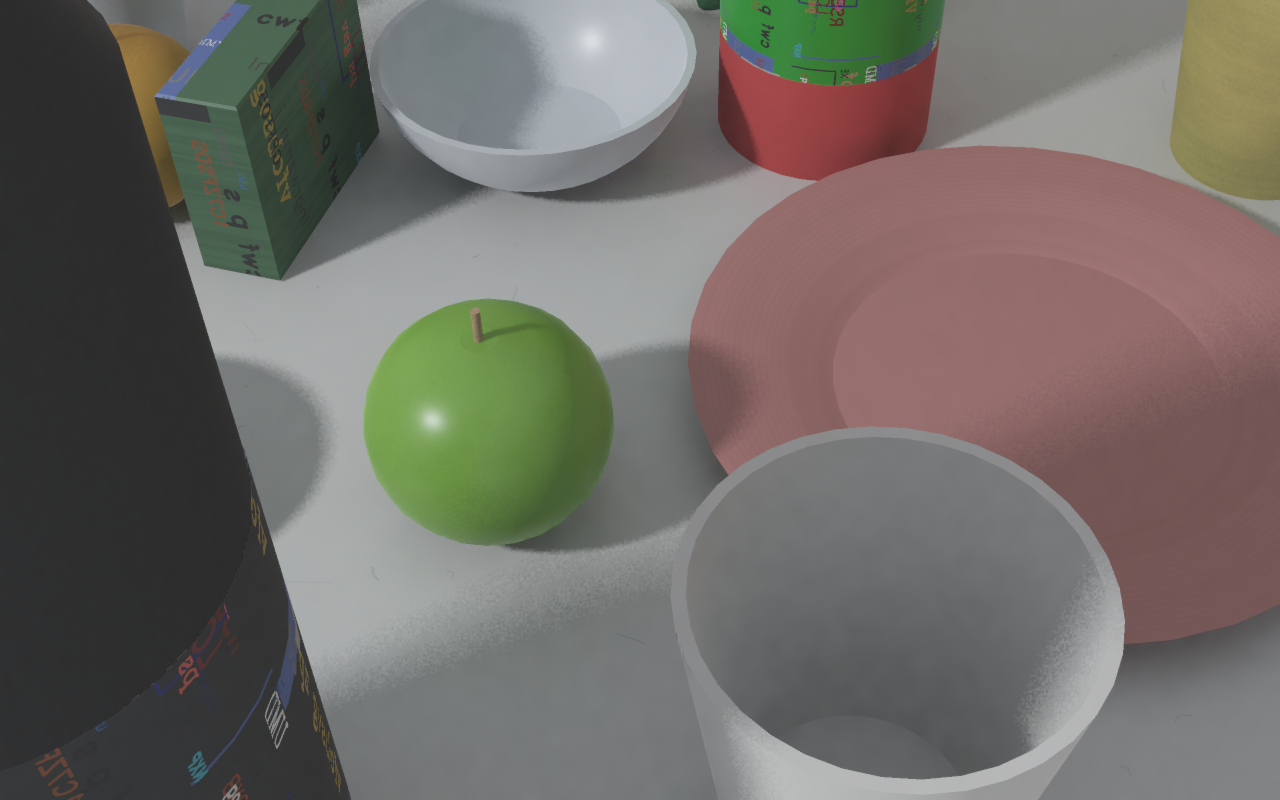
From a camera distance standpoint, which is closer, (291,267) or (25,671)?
(25,671)

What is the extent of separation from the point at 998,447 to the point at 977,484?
121 millimetres

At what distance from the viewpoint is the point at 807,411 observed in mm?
457

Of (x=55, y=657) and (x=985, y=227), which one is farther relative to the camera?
(x=985, y=227)

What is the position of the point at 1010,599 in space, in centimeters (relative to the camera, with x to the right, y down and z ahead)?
(8.1, 4.4, 34.3)

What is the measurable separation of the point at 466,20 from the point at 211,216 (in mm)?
130

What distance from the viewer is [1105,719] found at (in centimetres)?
39.4

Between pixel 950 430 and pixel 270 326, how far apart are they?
0.215m

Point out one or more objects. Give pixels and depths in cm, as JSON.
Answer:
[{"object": "bowl", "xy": [533, 85], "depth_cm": 57.8}, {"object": "plate", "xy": [1027, 351], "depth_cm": 47.8}]

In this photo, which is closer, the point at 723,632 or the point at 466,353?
the point at 723,632

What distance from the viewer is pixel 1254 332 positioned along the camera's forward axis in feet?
1.556

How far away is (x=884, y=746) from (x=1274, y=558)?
118mm

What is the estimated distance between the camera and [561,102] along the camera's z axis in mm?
570

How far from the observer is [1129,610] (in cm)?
40.1

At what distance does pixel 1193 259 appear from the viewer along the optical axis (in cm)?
49.6

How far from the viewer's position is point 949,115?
1.861 ft

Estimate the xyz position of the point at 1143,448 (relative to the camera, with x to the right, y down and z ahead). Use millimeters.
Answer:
(145, 14, 451)

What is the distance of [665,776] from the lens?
0.386 m
